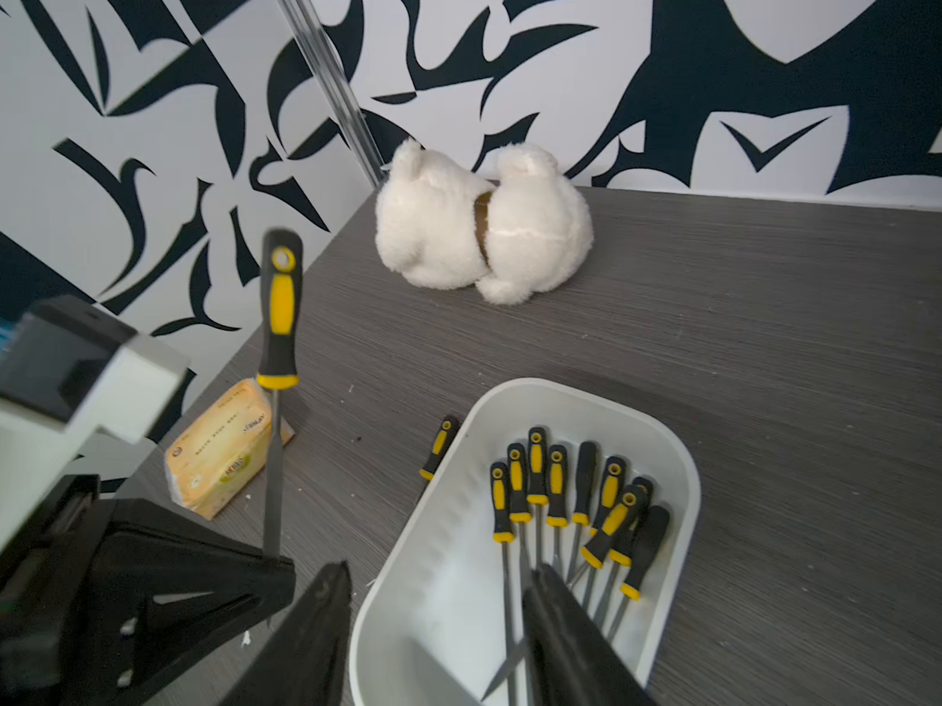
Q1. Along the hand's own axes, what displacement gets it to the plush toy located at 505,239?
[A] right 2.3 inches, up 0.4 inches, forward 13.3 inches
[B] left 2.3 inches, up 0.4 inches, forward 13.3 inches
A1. A

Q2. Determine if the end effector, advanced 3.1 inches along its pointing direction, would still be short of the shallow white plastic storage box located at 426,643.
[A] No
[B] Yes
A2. B

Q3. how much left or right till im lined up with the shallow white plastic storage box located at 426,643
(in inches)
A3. Left 0.5 inches

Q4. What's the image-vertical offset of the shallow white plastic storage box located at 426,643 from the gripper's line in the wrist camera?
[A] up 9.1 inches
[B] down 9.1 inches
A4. B

